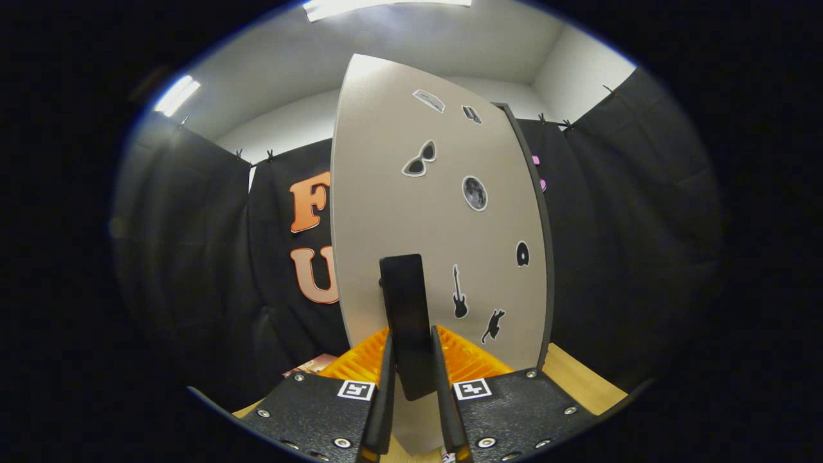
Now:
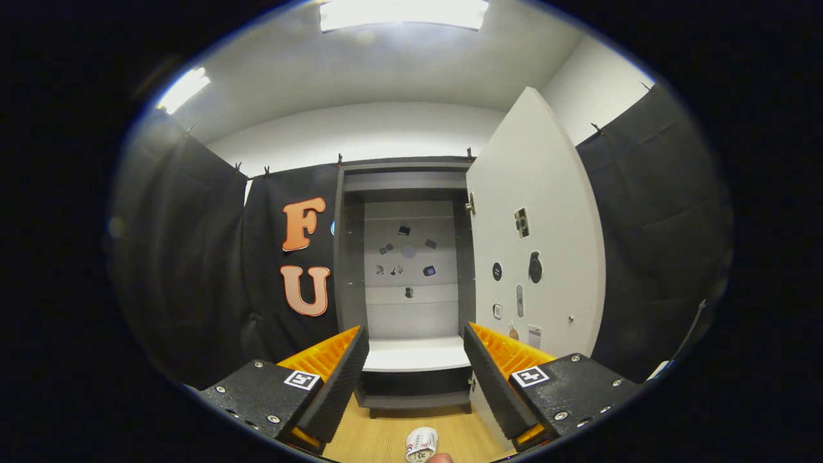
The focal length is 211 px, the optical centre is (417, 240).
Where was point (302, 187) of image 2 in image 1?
[309, 164]
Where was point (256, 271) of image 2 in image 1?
[265, 259]
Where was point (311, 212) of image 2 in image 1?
[320, 187]
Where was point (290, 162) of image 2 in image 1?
[294, 143]
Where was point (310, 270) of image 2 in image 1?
[322, 250]
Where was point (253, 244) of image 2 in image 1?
[260, 230]
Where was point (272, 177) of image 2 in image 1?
[276, 160]
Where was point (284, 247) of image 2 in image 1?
[292, 228]
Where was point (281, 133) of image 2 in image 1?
[283, 119]
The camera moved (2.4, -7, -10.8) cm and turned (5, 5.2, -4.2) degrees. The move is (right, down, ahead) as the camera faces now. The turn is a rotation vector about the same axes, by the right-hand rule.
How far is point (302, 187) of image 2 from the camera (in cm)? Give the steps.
In image 1: (309, 164)
Lens distortion: too large to triangulate
Depth ≈ 100.0 cm
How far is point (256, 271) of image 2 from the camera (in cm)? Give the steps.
In image 1: (265, 259)
Lens distortion: too large to triangulate
Depth ≈ 87.0 cm
